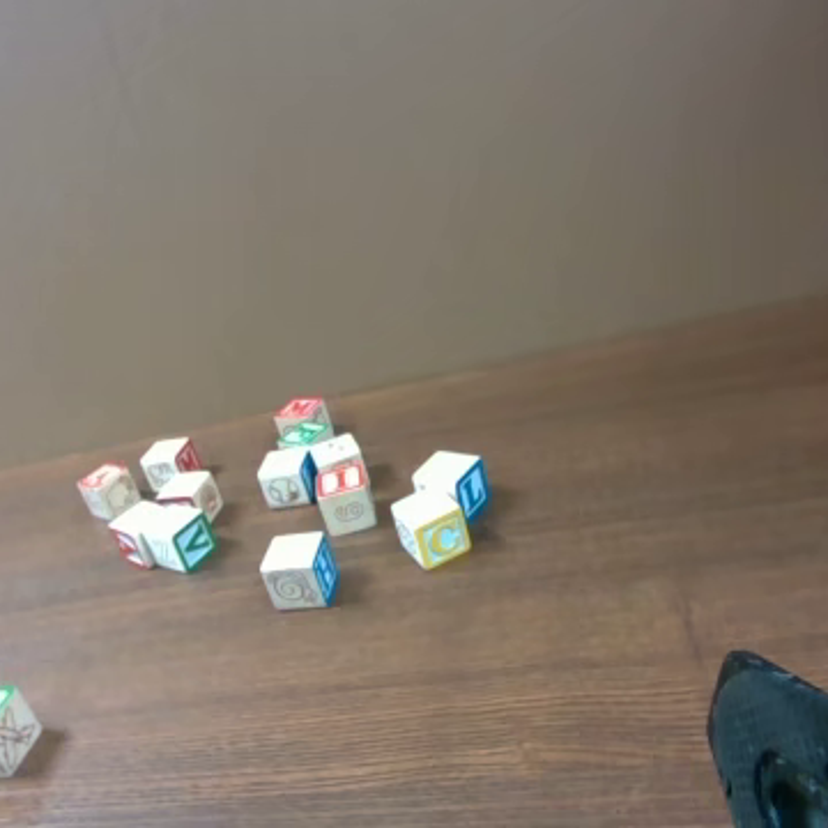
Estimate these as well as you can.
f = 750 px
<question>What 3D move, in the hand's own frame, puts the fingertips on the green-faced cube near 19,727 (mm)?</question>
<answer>left: 166, down: 223, forward: 196</answer>
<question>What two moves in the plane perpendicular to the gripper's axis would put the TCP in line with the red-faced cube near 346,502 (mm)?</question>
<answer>left: 6, down: 164</answer>
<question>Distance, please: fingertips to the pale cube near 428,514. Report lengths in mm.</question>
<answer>309</answer>
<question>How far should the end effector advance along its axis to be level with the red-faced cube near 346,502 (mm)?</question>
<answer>314</answer>
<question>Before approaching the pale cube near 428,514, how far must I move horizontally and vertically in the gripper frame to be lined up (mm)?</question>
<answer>right: 39, down: 145</answer>
